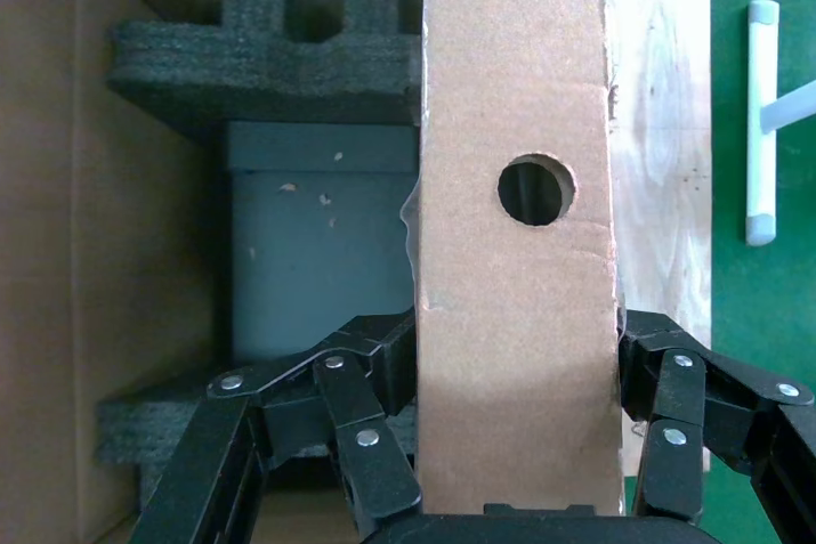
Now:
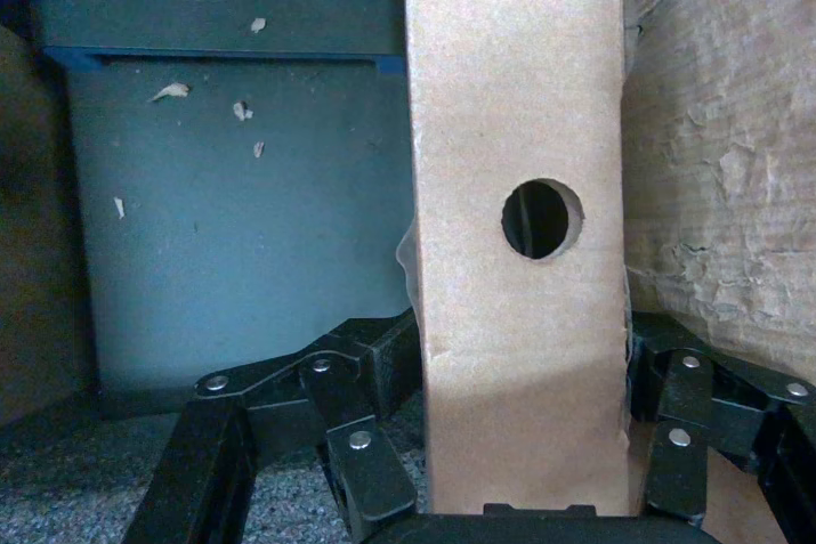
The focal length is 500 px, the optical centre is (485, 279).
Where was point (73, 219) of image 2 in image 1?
[226, 259]
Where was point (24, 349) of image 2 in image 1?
[196, 332]
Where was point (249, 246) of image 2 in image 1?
[323, 280]
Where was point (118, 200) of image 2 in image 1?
[251, 249]
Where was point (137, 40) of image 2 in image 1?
[272, 163]
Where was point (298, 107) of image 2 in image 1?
[357, 198]
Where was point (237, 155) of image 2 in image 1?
[321, 225]
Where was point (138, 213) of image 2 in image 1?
[261, 257]
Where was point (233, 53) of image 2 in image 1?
[323, 169]
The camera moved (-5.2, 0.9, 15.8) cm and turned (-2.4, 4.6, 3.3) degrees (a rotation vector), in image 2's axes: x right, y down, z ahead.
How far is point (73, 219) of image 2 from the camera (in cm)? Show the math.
In image 1: (226, 259)
Lens distortion: small
With the camera's turn undone = (226, 259) rotated by (2.4, -4.6, -3.3) degrees = (171, 253)
Parallax in x = 171 - 73 = 98 px
Pixels from centre = 171 - 485 = -314 px
Depth = (focal length * move right - pixels from centre * move ahead) / parallax = (500 * (-5.2) - (-314) * 15.8) / 98 = (-2600 - (-4961.2)) / 98 = 2361.2 / 98 = 24.1 cm
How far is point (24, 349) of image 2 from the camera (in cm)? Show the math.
In image 1: (196, 332)
Lens distortion: small
With the camera's turn undone = (196, 332) rotated by (2.4, -4.6, -3.3) degrees = (144, 332)
Parallax in x = 144 - 24 = 120 px
Pixels from centre = 144 - 485 = -341 px
Depth = (focal length * move right - pixels from centre * move ahead) / parallax = (500 * (-5.2) - (-341) * 15.8) / 120 = (-2600 - (-5387.8)) / 120 = 2787.8 / 120 = 23.2 cm
